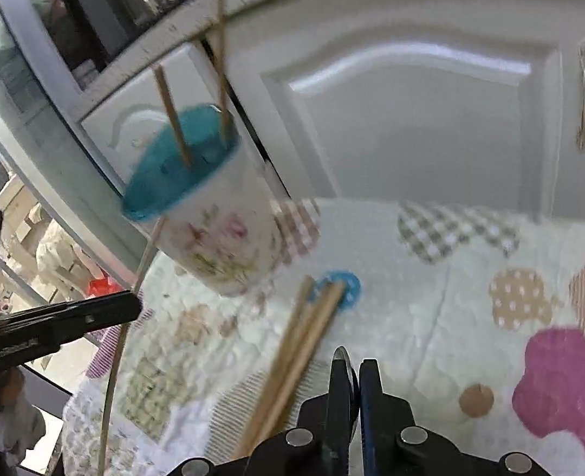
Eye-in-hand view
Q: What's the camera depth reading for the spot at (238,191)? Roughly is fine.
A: 25 centimeters
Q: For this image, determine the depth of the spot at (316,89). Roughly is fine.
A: 36 centimeters
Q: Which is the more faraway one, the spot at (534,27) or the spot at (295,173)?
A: The spot at (295,173)
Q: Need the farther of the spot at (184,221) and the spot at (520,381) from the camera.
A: The spot at (184,221)
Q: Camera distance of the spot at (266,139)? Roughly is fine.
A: 46 centimeters
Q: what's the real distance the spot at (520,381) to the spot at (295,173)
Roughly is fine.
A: 40 centimeters
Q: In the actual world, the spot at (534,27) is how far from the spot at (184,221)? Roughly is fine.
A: 32 centimeters
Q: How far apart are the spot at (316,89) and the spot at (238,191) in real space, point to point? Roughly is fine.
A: 18 centimeters
